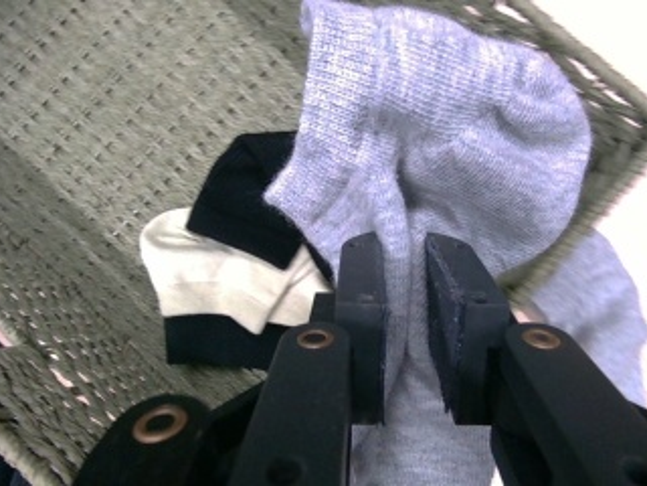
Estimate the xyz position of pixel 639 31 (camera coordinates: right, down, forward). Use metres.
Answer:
(0.201, -0.134, 0.260)

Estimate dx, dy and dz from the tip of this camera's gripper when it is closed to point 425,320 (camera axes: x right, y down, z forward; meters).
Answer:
(0.005, 0.010, -0.010)

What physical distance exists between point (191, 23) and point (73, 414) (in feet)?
0.787

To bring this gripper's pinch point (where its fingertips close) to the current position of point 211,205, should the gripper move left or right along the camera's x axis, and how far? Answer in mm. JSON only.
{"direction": "left", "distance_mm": 84}

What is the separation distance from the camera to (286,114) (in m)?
0.284

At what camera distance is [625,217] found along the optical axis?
25.7 centimetres

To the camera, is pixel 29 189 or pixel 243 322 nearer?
pixel 243 322

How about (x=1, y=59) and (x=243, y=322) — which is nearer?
(x=243, y=322)

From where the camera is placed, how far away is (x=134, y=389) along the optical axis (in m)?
0.259

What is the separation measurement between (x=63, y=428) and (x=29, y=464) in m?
0.025

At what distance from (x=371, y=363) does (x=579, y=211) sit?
12.0 centimetres

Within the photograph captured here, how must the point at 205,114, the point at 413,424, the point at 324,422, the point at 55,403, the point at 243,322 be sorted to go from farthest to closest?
the point at 205,114, the point at 243,322, the point at 55,403, the point at 413,424, the point at 324,422

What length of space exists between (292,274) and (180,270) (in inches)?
2.47

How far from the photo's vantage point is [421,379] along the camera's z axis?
10.3 cm

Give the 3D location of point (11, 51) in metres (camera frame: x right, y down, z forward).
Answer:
(-0.206, -0.127, 0.310)

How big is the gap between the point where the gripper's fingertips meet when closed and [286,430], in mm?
64

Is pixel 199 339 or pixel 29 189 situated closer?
pixel 199 339

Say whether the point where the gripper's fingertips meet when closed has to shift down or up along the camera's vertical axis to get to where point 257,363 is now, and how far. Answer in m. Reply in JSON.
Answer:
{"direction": "down", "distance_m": 0.062}

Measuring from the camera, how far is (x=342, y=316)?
7.7 cm

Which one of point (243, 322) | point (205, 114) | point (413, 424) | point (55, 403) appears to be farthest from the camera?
point (205, 114)

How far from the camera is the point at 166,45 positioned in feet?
0.974

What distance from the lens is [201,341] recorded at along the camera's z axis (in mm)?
259

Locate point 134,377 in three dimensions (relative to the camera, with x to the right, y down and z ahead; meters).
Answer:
(-0.111, 0.080, 0.270)

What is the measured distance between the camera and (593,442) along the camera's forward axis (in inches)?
1.88

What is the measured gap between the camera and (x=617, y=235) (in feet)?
0.845

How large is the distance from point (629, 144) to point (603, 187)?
2.5 centimetres
